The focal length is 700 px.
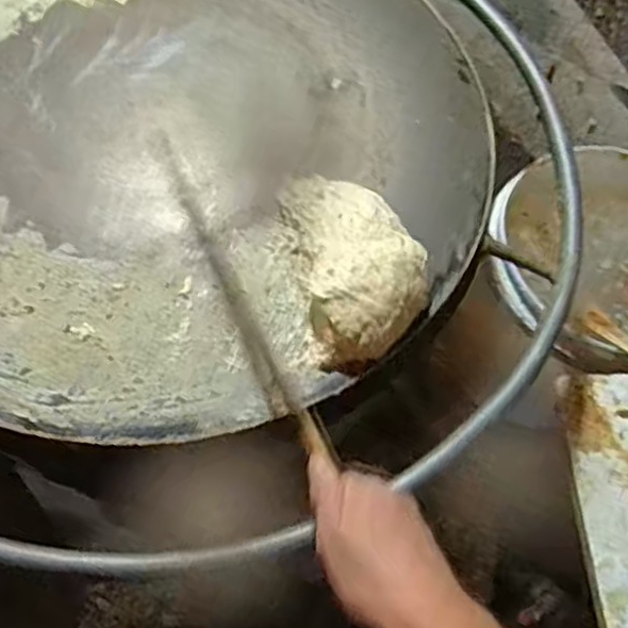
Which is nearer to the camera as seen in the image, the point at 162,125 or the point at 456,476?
the point at 162,125

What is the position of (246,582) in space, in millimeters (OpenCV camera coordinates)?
(-122, 476, 1237)

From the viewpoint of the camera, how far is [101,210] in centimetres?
58.7

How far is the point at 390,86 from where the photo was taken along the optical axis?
0.694 metres

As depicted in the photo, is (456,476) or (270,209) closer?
(270,209)

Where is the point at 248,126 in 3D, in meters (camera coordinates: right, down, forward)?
(-0.063, -0.177, 0.649)

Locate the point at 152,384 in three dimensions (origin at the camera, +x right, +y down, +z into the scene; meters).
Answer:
(-0.125, 0.054, 0.529)

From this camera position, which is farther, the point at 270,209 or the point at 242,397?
the point at 270,209

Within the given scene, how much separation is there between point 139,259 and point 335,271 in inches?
6.52

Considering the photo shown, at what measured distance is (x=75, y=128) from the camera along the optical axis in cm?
62.3

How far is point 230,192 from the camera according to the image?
614mm

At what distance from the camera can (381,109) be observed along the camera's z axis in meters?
0.680

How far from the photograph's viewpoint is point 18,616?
119.7 cm

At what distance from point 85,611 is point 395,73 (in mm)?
1044

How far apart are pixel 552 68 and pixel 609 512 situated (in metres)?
0.613

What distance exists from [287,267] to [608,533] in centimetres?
40.3

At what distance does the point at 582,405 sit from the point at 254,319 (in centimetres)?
37.7

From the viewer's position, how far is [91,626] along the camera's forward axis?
3.963ft

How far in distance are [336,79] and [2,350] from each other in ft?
1.335

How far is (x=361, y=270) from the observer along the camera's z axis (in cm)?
53.7

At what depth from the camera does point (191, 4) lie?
71.2cm

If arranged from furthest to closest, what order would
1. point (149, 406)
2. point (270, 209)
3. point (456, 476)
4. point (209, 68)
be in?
point (456, 476)
point (209, 68)
point (270, 209)
point (149, 406)

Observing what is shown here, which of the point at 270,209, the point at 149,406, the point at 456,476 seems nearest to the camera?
the point at 149,406
